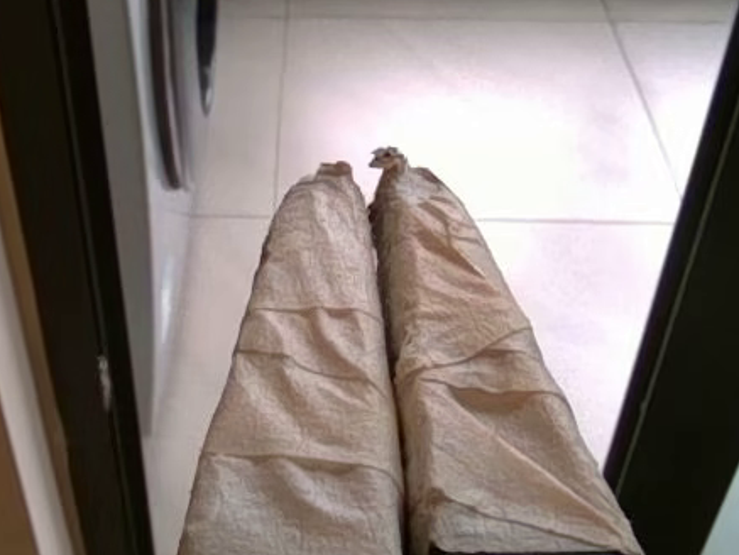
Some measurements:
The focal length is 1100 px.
Operator: Has the point at [538, 100] got more than 0.8 m of space between it and the camera? Write 1 for yes and 0 for no.
Robot: 1
Operator: Has the point at [367, 5] got more than 1 m of space between it and the camera? Write 1 for yes and 0 for no.
Robot: 1
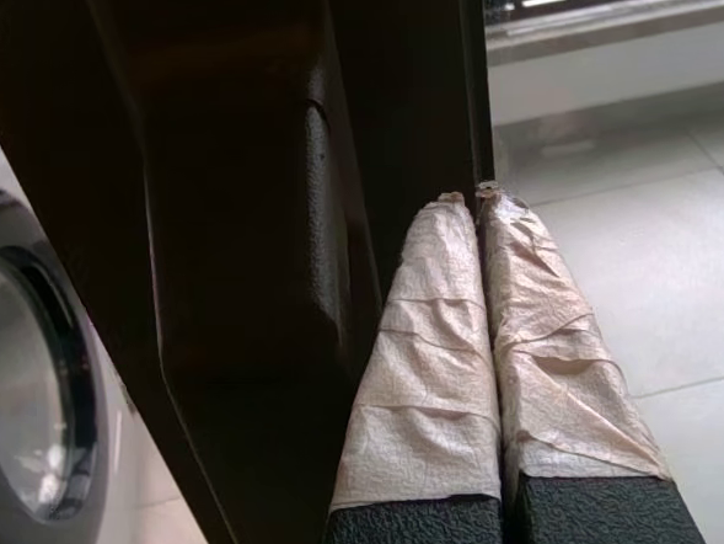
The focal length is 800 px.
Operator: Has the point at [659, 30] got more than 3 m of space between it and the camera? Write 1 for yes and 0 for no.
Robot: 0
Operator: Has the point at [567, 111] got more than 3.4 m of space between it and the camera? Write 1 for yes and 0 for no.
Robot: 0
